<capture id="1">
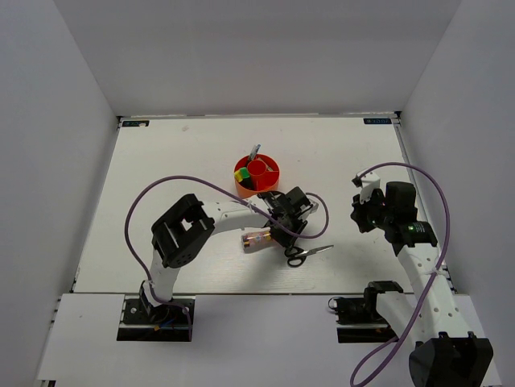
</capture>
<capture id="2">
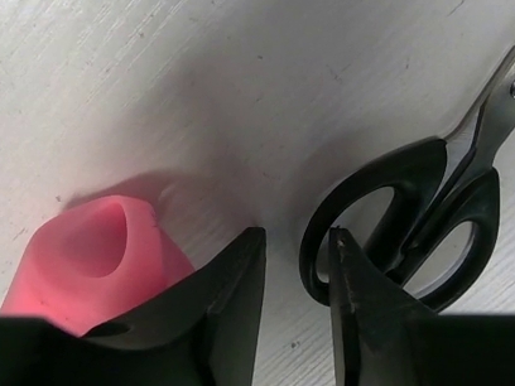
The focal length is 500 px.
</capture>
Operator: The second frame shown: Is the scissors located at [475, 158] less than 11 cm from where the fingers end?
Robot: yes
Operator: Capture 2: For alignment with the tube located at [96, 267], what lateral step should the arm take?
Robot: left 4.9 cm
